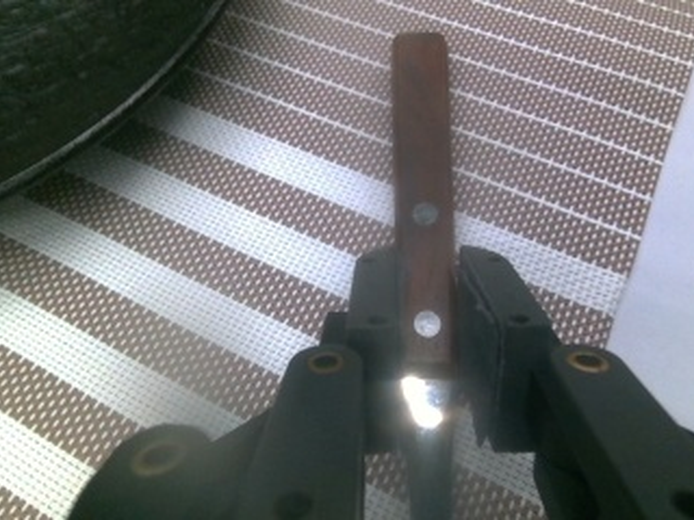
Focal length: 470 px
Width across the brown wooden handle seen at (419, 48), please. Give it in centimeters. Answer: Approx. 1 centimeter.
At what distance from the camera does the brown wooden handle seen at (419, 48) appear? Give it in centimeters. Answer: Approx. 11 centimeters.
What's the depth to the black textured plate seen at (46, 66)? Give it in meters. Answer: Approx. 0.13 meters.
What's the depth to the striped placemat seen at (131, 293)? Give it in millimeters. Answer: Approx. 114 millimeters.
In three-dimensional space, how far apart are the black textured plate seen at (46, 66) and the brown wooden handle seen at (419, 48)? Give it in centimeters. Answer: Approx. 10 centimeters.
